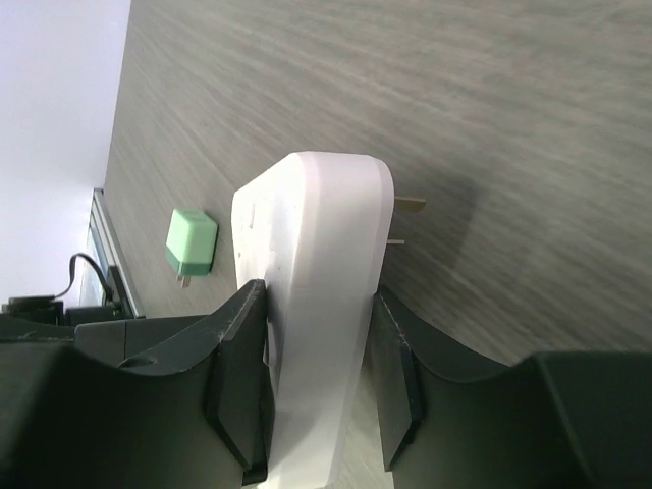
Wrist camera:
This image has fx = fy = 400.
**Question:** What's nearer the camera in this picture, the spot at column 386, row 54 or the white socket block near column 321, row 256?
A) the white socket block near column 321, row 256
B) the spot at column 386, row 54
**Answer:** A

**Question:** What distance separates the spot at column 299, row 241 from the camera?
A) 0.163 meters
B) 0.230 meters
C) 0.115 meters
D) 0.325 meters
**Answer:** C

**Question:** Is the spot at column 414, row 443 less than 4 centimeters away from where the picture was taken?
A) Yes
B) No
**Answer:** B

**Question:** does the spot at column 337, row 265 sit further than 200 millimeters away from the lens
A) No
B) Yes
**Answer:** A

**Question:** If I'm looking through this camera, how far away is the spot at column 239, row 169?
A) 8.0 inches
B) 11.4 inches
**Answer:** B

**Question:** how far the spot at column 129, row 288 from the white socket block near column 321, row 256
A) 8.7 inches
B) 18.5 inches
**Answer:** B

